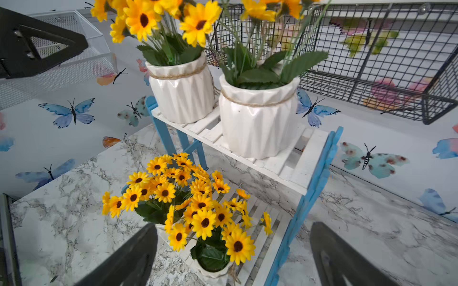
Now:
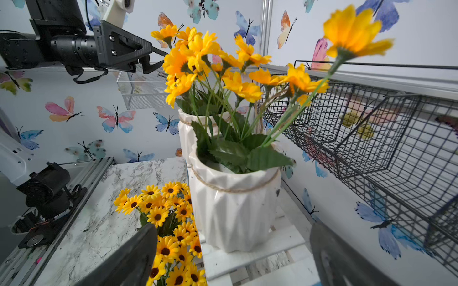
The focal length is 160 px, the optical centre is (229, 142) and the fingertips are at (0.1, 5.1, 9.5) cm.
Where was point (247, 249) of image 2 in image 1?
[275, 154]
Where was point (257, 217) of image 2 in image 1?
[285, 125]
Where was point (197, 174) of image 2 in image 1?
[233, 98]
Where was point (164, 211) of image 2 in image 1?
[168, 185]
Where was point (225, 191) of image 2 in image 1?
[261, 106]
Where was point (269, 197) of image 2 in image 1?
[293, 108]
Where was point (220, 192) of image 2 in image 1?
[257, 108]
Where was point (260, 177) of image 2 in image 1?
[288, 90]
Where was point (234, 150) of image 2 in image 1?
[260, 73]
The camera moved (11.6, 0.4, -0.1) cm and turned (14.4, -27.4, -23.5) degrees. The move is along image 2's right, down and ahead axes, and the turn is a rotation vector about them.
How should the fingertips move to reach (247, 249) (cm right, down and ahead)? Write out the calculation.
Match in image 1: (275, 154)
Lens distortion: small
Corrected for the turn = (275, 154) rotated by (-14.4, 27.4, 23.5) degrees = (363, 252)
Parallax in x = 363 - 247 = 116 px
Pixels from centre = 363 - 229 = 134 px
Depth = (focal length * move right - pixels from centre * move ahead) / parallax = (160 * 11.6 - 134 * (-0.1)) / 116 = (1856 - (-13.4)) / 116 = 1869.4 / 116 = 16.1 cm
Right of the camera ≈ 1.8 cm
Down from the camera ≈ 10.1 cm
From the fingertips = (right, down, depth) - fingertips = (1.8, 10.1, 16.1) - (0.1, 5.1, 9.5) = (1.7, 5.0, 6.6) cm
Is that point where the fingertips would close? no
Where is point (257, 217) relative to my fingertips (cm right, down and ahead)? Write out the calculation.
Match in image 1: (285, 125)
Lens distortion: small
Corrected for the turn = (285, 125) rotated by (-14.4, 27.4, 23.5) degrees = (394, 221)
Parallax in x = 394 - 257 = 137 px
Pixels from centre = 394 - 229 = 165 px
Depth = (focal length * move right - pixels from centre * move ahead) / parallax = (160 * 11.6 - 165 * (-0.1)) / 137 = (1856 - (-16.5)) / 137 = 1872.5 / 137 = 13.7 cm
Right of the camera ≈ 2.3 cm
Down from the camera ≈ 6.0 cm
From the fingertips = (right, down, depth) - fingertips = (2.3, 6.0, 13.7) - (0.1, 5.1, 9.5) = (2.2, 0.9, 4.2) cm
Is that point where the fingertips would close? no
